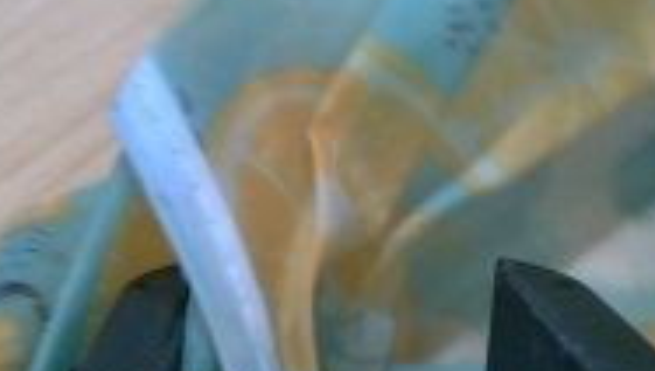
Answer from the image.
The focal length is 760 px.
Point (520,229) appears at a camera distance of 128 mm.
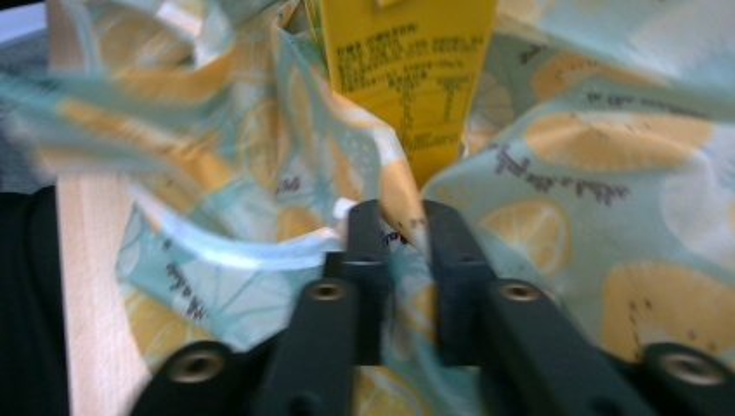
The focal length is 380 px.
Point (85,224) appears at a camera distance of 157 mm.
